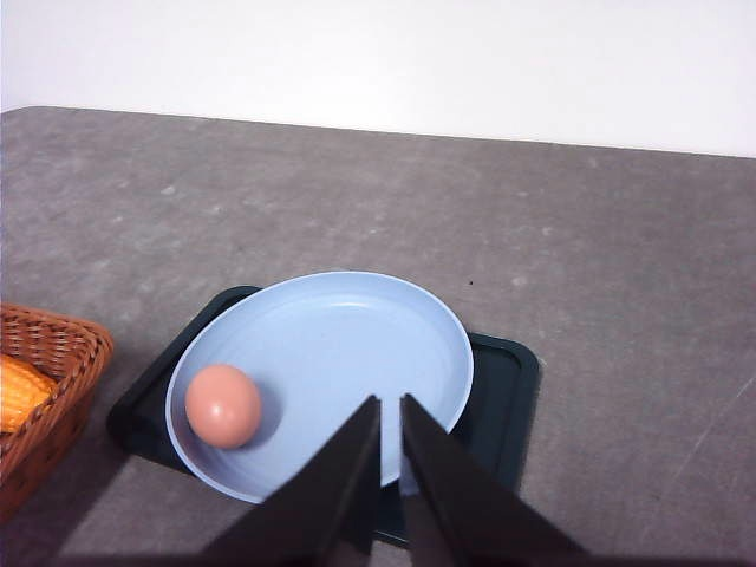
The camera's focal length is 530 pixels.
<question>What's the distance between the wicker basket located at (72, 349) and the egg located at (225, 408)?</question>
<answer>Around 11.9 centimetres.</answer>
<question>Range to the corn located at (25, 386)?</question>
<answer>Close to 32.9 centimetres.</answer>
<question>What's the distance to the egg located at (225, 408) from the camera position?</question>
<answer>Depth: 31.7 centimetres.</answer>
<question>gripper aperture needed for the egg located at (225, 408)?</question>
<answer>4.4 centimetres or so.</answer>
